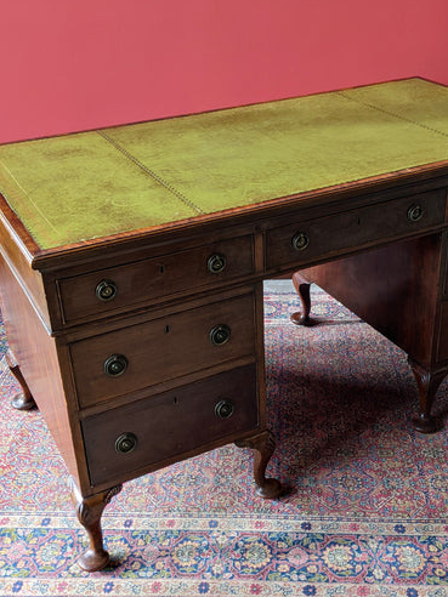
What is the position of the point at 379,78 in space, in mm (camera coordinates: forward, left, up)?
(3306, -686, 975)

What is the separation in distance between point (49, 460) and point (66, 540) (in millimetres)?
378

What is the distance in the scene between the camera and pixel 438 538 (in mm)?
2225

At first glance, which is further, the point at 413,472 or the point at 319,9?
the point at 319,9

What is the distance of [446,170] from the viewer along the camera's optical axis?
2145 mm

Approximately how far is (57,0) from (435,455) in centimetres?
232

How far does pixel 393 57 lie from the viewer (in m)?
3.25

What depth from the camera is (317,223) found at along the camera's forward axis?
2.06m

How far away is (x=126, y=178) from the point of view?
2100 mm

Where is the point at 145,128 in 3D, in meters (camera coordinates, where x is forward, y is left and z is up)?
(2.51, 0.26, 0.56)

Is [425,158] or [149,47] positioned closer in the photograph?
[425,158]

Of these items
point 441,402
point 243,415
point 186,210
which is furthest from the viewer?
point 441,402

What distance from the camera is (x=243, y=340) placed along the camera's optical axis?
212cm

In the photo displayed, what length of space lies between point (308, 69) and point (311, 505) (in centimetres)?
188

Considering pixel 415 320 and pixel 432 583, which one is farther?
pixel 415 320

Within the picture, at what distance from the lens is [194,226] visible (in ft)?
6.05

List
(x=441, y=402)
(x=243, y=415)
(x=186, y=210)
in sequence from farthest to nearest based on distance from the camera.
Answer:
(x=441, y=402) > (x=243, y=415) > (x=186, y=210)

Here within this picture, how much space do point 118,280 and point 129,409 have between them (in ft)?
1.23

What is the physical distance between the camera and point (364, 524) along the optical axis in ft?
7.52

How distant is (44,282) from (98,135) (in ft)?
2.80

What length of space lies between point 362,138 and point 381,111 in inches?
12.6

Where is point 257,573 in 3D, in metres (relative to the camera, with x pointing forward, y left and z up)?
(2.16, -0.10, -0.77)

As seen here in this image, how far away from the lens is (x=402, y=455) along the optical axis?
2553 mm
